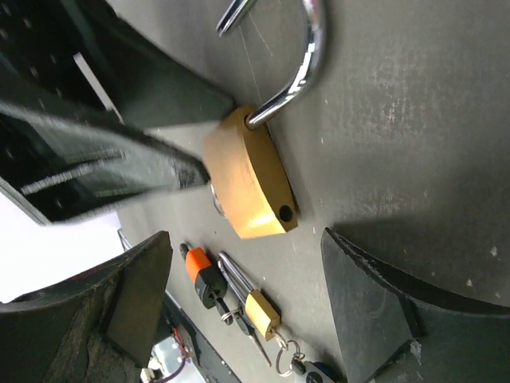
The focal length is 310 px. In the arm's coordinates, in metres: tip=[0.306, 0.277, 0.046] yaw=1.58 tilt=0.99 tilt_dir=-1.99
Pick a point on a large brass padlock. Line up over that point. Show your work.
Large brass padlock: at (241, 159)
Spot straight below the gripper: (271, 225)
Gap right in the image ≈ -0.021 m
Gap up in the image ≈ 0.029 m
Image right, in the arm's axes = (cos(yaw), sin(yaw)) = (cos(1.58), sin(1.58)) = (-0.009, 1.000)
Image up, in the arm's axes = (-sin(yaw), cos(yaw)) = (-1.000, -0.009)
Move = gap right × image right + gap up × image up = -0.021 × (-0.009, 1.000) + 0.029 × (-1.000, -0.009) = (-0.029, -0.021) m
New position = tip + move = (0.306, 0.277) + (-0.029, -0.021) = (0.277, 0.256) m
Length of the move = √((-0.029)² + (-0.021)²) = 0.036 m
Lined up before the move (within 0.02 m)? 0.036 ≥ 0.02, so no
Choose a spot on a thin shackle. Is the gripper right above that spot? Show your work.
Thin shackle: at (305, 79)
Spot straight below the gripper: (271, 225)
Gap right in the image ≈ 0.004 m
Gap up in the image ≈ 0.069 m
Image right, in the arm's axes = (cos(yaw), sin(yaw)) = (cos(1.58), sin(1.58)) = (-0.009, 1.000)
Image up, in the arm's axes = (-sin(yaw), cos(yaw)) = (-1.000, -0.009)
Move = gap right × image right + gap up × image up = 0.004 × (-0.009, 1.000) + 0.069 × (-1.000, -0.009) = (-0.069, 0.003) m
New position = tip + move = (0.306, 0.277) + (-0.069, 0.003) = (0.237, 0.280) m
Length of the move = √((-0.069)² + 0.003²) = 0.069 m
Lined up (within 0.02 m)? 0.069 ≥ 0.02, so no
